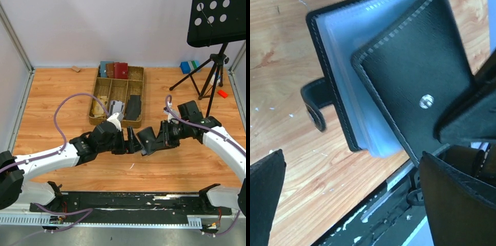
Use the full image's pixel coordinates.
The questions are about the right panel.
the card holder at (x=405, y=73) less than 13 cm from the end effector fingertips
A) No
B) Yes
B
